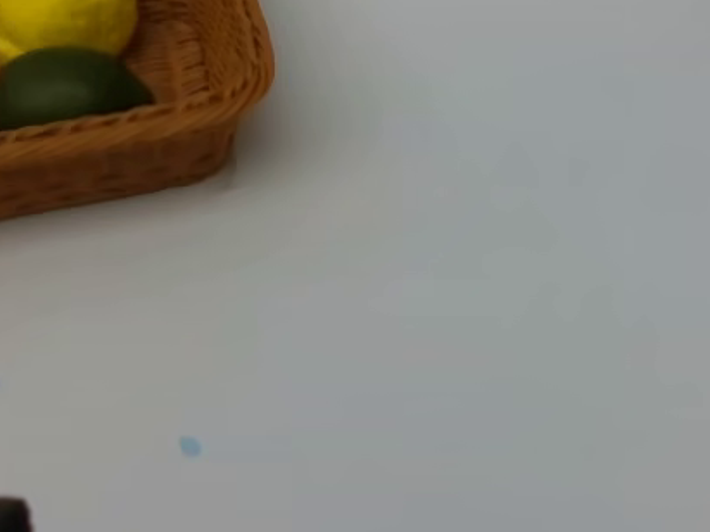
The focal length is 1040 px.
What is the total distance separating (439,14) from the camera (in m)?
0.617

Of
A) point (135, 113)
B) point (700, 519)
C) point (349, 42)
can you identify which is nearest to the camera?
point (700, 519)

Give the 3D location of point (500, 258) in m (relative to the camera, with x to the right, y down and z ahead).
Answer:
(0.068, -0.004, 0.486)

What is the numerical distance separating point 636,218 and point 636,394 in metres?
0.102

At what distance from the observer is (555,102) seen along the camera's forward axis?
1.824 ft

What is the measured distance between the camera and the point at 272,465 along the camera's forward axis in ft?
1.392

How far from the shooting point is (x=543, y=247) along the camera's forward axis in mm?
488

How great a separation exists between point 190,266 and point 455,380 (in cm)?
14.3

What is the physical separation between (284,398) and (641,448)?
0.491ft

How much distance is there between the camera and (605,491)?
40.1cm

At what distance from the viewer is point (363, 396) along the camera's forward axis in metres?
0.442

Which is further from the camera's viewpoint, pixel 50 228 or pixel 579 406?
pixel 50 228

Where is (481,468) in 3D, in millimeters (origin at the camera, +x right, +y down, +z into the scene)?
(50, 81, 413)

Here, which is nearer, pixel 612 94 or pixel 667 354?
pixel 667 354

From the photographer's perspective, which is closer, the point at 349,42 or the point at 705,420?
the point at 705,420

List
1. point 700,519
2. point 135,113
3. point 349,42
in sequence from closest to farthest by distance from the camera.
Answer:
1. point 700,519
2. point 135,113
3. point 349,42

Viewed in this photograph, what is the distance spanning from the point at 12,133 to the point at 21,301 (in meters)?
0.079

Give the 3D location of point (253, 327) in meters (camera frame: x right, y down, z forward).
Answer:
(-0.046, 0.028, 0.473)

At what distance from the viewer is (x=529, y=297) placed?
1.536 feet

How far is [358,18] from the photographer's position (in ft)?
2.043

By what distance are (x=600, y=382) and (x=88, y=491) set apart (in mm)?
214

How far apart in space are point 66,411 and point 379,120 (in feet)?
0.732

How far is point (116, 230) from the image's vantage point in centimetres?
52.2
